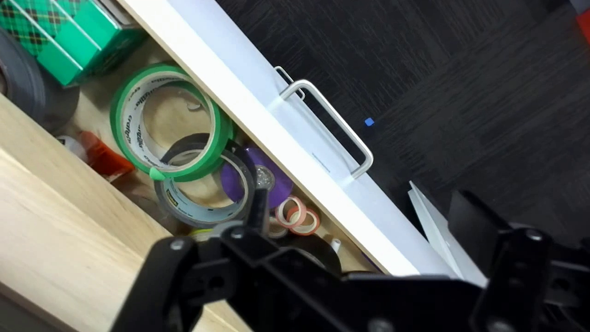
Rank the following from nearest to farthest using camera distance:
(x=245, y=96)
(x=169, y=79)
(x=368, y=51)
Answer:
(x=245, y=96)
(x=169, y=79)
(x=368, y=51)

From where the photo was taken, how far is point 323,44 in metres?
1.01

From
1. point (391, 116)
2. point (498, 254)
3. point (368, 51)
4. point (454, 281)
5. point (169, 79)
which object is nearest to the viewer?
point (454, 281)

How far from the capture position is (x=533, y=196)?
1179 millimetres

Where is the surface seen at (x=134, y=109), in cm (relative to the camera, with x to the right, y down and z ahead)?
(-14.2, -5.1, 29.7)

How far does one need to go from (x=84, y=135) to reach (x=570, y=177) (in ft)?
4.58

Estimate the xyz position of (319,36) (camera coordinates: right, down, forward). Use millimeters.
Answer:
(68, -388, 1001)

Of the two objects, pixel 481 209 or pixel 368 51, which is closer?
pixel 481 209

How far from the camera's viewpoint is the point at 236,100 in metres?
0.23

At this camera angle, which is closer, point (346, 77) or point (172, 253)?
point (172, 253)

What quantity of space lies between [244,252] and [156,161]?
0.23 meters

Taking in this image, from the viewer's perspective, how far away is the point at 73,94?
329 mm

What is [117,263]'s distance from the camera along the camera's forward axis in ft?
0.74

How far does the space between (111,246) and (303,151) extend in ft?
0.47

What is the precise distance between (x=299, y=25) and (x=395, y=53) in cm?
29.5

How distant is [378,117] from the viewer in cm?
108.9

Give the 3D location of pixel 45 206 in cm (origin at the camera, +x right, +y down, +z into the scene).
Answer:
(-15.6, 2.4, 21.1)

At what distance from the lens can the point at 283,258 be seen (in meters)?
0.09

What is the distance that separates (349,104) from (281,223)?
0.77m

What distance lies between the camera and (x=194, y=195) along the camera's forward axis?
0.38 meters

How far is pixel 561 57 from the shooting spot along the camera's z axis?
99.4 cm

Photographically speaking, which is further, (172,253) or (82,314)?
(82,314)

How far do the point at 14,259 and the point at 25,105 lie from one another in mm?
144
